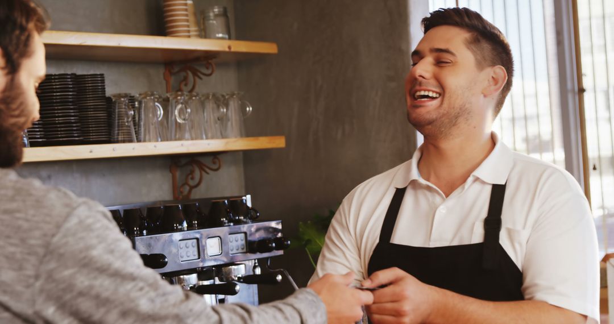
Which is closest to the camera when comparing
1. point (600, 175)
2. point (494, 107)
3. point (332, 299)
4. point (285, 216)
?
point (332, 299)

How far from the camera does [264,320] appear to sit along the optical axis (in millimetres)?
1029

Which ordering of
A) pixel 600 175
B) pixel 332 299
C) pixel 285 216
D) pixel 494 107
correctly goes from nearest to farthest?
pixel 332 299 → pixel 494 107 → pixel 600 175 → pixel 285 216

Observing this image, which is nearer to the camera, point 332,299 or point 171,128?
point 332,299

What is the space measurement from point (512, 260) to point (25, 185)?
1.02 m

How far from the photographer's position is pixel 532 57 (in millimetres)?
2711

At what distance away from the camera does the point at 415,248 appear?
1.60m

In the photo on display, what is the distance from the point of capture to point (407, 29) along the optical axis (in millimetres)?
2760

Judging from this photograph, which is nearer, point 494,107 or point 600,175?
point 494,107

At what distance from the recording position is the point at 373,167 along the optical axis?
2916 millimetres

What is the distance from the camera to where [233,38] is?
3.56 m

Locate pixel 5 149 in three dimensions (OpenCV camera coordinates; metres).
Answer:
(-0.43, -0.02, 0.97)

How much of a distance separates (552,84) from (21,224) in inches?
90.3

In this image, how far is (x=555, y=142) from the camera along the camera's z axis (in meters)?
2.68

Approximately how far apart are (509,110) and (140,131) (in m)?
1.50

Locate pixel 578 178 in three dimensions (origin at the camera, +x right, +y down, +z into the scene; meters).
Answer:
(1.06, 0.07, 2.63)

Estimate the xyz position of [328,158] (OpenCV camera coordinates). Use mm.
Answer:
(99, -17, 3117)

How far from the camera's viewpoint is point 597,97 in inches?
102

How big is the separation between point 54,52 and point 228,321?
2.00 m

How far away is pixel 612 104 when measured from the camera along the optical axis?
101 inches

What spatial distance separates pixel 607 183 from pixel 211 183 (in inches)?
71.4

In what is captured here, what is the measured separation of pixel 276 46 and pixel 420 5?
2.31 feet
